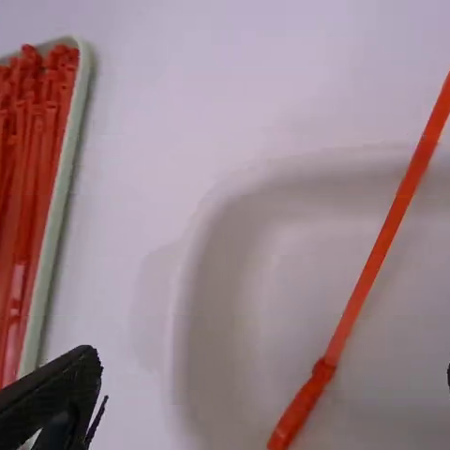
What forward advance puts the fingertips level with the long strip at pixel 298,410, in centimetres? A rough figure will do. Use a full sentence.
Looking down the gripper's axis, the fingertips are behind the long strip at pixel 298,410 by 5 cm.
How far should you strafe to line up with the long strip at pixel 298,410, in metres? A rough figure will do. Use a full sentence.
The arm's lateral step to align the jaws with the long strip at pixel 298,410 is 0.01 m right.
